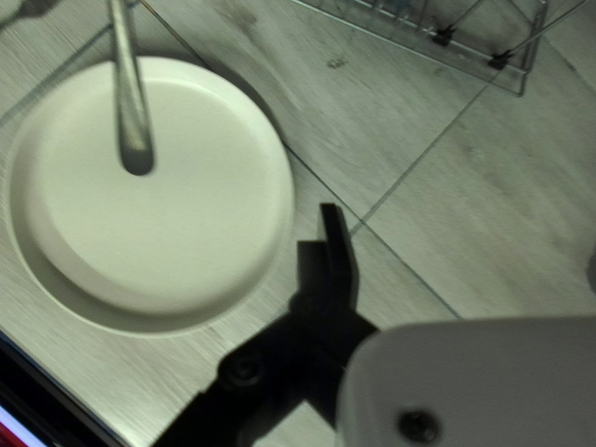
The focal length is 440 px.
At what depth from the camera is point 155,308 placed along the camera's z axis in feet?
1.368

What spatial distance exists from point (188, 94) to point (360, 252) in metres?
0.234

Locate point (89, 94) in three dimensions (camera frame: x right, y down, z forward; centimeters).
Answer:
(-19.6, -12.1, 41.1)

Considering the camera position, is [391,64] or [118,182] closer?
[118,182]

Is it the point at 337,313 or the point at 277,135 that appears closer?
the point at 337,313

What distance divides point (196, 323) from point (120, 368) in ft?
0.280

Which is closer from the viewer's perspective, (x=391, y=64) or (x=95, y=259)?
(x=95, y=259)

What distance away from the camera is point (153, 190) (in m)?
0.425

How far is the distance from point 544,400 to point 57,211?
42.9cm

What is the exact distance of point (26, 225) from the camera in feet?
1.288

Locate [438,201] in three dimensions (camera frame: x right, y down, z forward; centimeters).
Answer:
(15.1, -2.3, 48.2)

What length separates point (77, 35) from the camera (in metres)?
0.420

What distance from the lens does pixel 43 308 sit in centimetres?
40.2

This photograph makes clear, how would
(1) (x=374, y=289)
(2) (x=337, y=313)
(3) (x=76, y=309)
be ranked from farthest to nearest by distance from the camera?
(1) (x=374, y=289) > (3) (x=76, y=309) > (2) (x=337, y=313)

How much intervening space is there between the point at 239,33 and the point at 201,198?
174 millimetres

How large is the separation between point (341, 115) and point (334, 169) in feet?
0.193

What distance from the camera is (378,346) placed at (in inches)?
3.18

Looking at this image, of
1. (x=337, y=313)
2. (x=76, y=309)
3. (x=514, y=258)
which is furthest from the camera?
(x=514, y=258)

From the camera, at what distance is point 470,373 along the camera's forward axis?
7.5 centimetres

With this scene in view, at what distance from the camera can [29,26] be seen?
0.412 m

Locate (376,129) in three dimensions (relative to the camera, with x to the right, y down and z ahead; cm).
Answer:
(8.3, -10.0, 47.3)

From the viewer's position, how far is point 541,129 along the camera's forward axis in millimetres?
510

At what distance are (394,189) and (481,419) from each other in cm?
42.0
